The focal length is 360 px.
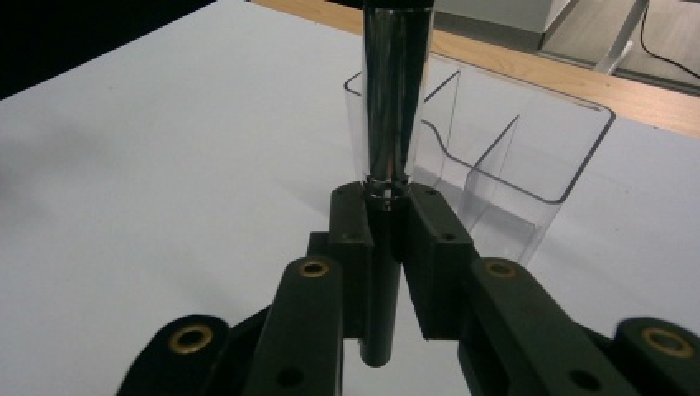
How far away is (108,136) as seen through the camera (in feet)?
1.205

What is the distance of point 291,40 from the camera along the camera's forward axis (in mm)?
461

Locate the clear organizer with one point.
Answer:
(510, 155)

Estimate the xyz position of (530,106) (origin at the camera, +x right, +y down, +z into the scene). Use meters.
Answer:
(0.102, -0.051, 0.200)

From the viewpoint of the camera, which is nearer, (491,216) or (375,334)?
(375,334)

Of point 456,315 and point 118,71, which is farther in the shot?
point 118,71

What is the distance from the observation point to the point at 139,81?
0.431m

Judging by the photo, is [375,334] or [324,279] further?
[375,334]

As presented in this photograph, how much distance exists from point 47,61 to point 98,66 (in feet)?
0.592

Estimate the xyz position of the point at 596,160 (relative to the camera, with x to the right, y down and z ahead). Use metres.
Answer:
(0.199, -0.029, 0.286)

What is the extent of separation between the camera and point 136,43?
493mm

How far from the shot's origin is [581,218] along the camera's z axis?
0.833ft

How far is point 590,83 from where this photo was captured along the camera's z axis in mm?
385

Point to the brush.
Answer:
(395, 106)

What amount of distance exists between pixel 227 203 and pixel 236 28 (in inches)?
12.54

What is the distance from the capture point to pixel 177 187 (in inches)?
12.24

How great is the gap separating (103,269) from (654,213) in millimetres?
399

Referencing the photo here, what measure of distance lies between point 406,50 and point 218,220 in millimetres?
244

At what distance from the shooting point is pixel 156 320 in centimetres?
23.4
